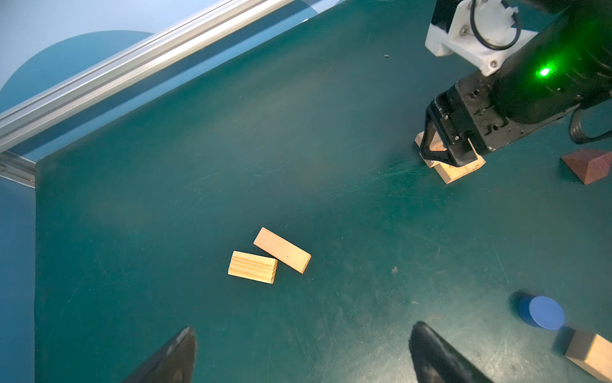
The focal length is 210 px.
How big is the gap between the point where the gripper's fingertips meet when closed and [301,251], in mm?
180

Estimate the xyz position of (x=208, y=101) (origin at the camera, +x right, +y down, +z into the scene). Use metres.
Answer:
(-0.173, -0.194, 0.401)

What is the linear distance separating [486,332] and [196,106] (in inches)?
20.94

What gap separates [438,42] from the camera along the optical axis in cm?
20.6

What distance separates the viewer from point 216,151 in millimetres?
361

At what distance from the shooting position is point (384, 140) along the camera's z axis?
32.3cm

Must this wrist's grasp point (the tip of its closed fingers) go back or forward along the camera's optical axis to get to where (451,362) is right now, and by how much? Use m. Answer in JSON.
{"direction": "back", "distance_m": 0.026}

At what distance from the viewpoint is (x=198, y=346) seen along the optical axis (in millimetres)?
271

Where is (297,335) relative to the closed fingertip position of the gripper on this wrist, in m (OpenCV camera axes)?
(-0.003, 0.087, 0.165)

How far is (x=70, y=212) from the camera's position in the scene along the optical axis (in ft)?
1.202

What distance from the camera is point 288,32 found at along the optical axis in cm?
42.7

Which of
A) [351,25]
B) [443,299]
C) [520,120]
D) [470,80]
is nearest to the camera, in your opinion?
[520,120]

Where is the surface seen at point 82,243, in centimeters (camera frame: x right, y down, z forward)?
(-35.2, 4.4, 34.4)

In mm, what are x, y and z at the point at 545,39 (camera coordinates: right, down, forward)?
(157, -105, 139)

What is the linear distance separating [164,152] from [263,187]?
0.656 feet

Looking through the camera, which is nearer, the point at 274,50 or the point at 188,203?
the point at 188,203

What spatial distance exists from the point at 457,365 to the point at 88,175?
0.551m

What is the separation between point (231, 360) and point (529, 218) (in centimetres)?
40.0

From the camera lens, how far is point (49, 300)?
32.1cm

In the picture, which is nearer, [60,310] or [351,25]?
[60,310]

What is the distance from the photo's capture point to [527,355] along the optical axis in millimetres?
223

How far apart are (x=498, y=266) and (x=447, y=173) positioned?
0.117 m

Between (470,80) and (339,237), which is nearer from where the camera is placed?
(470,80)

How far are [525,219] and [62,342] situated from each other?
634 mm

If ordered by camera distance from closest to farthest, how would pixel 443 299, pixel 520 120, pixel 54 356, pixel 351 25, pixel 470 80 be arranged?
pixel 520 120, pixel 470 80, pixel 443 299, pixel 54 356, pixel 351 25

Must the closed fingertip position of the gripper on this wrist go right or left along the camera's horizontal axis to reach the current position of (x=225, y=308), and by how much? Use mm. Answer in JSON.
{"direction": "left", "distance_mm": 98}

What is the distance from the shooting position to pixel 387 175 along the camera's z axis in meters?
0.305
